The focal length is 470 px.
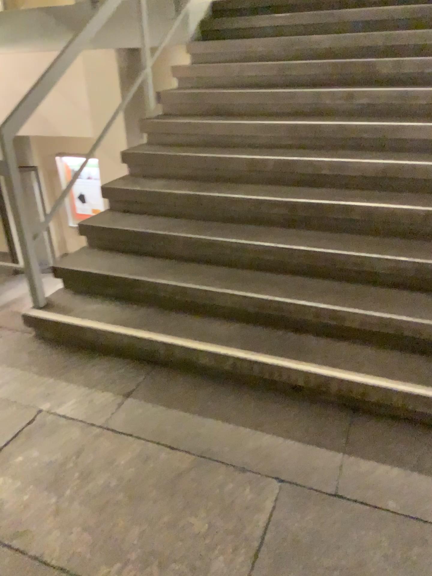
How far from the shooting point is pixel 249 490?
5.45ft

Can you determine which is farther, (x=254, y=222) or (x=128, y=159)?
(x=128, y=159)

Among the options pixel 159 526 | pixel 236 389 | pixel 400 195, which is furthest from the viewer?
pixel 400 195

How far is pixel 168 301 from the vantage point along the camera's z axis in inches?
101

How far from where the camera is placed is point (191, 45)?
12.6ft

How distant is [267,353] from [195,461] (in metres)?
0.59

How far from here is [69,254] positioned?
2.78m

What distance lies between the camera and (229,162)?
3006mm

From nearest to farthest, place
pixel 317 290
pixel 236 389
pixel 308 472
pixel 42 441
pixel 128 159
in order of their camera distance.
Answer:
pixel 308 472
pixel 42 441
pixel 236 389
pixel 317 290
pixel 128 159

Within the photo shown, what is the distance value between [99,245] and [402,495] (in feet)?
6.91

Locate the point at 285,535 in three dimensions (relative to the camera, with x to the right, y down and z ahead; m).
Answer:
(0.22, 0.81, 1.50)

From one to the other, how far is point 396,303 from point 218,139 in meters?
1.71

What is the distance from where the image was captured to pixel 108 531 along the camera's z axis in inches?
60.5

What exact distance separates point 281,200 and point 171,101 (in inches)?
56.8

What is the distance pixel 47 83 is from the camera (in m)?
2.43

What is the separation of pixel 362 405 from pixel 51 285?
183cm

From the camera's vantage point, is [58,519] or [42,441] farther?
[42,441]

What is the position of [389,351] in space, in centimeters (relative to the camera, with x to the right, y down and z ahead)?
(78, 31, 211)

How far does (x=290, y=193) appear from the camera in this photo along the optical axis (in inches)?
108

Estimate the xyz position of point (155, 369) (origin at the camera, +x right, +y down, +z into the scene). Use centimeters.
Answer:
(-29, 43, 232)

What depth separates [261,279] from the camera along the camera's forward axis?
8.09 feet

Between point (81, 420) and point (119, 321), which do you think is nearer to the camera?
point (81, 420)

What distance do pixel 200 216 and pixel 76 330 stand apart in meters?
0.98
